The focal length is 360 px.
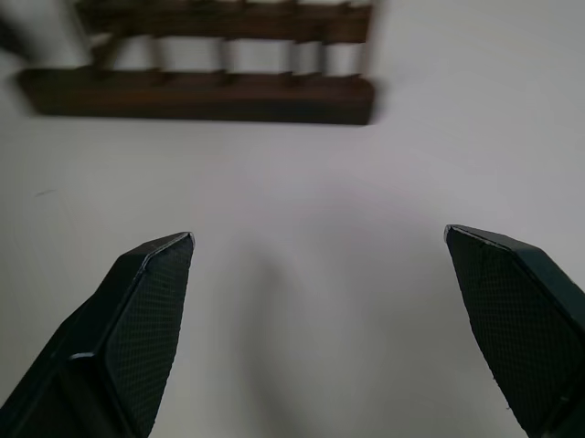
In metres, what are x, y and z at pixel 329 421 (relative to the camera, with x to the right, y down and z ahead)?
(0.014, 0.067, 0.118)

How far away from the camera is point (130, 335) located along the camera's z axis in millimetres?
63

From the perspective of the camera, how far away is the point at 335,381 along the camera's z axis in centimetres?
12.6

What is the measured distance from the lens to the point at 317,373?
0.424 feet

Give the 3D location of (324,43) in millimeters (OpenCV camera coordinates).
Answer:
(20, -97, 198)

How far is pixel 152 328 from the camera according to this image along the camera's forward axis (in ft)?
0.233

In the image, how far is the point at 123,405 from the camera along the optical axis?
0.061 meters

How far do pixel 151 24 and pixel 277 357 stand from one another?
185 millimetres

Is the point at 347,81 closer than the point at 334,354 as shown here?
No

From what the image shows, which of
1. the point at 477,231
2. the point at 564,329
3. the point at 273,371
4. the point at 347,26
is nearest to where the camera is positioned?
the point at 564,329

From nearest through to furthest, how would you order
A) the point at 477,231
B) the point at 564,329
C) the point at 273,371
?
the point at 564,329 → the point at 477,231 → the point at 273,371

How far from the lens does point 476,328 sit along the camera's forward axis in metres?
0.085

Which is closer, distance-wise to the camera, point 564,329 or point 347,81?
point 564,329

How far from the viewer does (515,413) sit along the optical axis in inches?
2.77

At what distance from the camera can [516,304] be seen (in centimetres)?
7.0

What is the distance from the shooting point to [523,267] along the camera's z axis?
0.069m

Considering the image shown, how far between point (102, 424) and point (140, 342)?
0.014 m

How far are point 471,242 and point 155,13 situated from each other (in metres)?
0.194

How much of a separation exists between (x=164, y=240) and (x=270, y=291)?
0.224 feet

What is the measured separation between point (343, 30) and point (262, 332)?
15.9cm

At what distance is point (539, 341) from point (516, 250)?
0.018 metres

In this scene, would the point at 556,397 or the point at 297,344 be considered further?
the point at 297,344

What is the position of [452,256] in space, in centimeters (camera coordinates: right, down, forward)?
(4.4, 1.0, 9.7)
